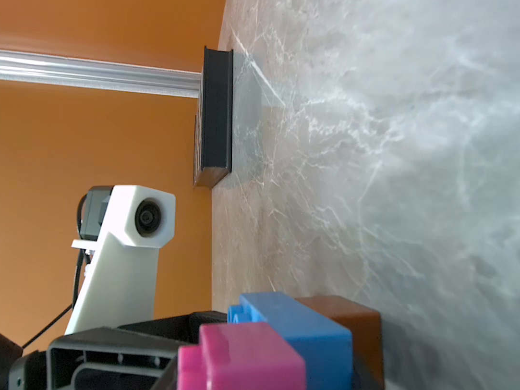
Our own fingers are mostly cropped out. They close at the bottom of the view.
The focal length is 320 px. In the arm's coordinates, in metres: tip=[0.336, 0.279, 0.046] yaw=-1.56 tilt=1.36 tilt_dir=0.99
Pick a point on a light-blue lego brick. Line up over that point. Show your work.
Light-blue lego brick: at (318, 337)
Spot straight below the gripper: (370, 359)
Gap right in the picture ≈ 0.018 m (measured in the arm's xy plane; from this camera angle, the point appears left of the landing spot)
Gap up in the picture ≈ 0.014 m
Picture right, in the arm's axes = (cos(yaw), sin(yaw)) = (cos(-1.56), sin(-1.56)) = (0.011, -1.000)
Picture up, in the arm's axes = (-sin(yaw), cos(yaw)) = (1.000, 0.011)
Move = gap right · picture right + gap up · picture up = 0.018 · (0.011, -1.000) + 0.014 · (1.000, 0.011) = (0.014, -0.018) m
Goal = tip + move = (0.336, 0.279) + (0.014, -0.018) = (0.350, 0.261) m
Length of the move = √(0.014² + (-0.018)²) = 0.023 m
Lined up before moving (within 0.02 m)? 0.023 ≥ 0.02, so no
